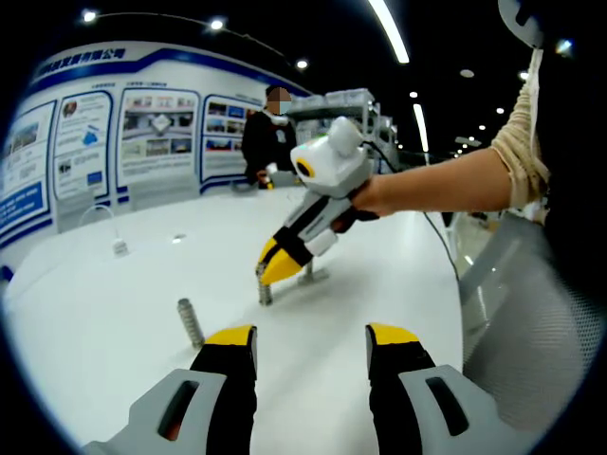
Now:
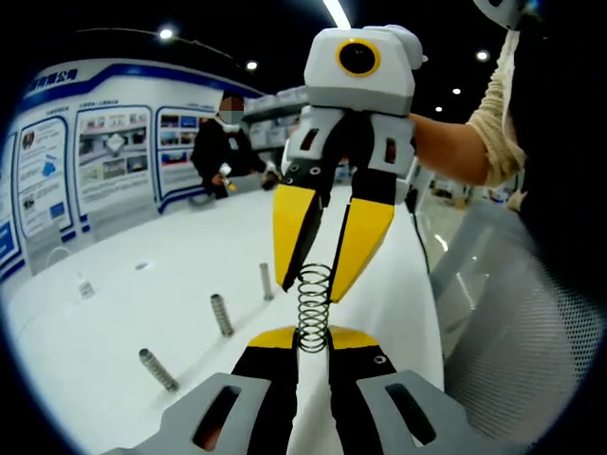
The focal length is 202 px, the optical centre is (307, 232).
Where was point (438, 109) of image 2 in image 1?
[482, 127]
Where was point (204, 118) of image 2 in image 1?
[252, 111]
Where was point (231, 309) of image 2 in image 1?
hidden
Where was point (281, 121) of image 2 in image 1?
[327, 123]
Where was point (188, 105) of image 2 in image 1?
[236, 96]
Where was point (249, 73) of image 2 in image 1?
[299, 72]
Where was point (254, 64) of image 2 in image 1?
[305, 64]
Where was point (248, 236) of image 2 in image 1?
hidden
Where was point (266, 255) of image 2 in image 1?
hidden
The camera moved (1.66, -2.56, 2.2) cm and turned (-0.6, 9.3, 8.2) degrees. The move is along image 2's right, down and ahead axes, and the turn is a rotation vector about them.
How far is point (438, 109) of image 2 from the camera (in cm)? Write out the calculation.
Same point in image 1: (482, 127)
Lens distortion: too large to triangulate
Depth by eye ≈ 394.9 cm
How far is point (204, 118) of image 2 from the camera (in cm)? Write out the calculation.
Same point in image 1: (252, 111)
Lens distortion: too large to triangulate
Depth by eye ≈ 211.3 cm
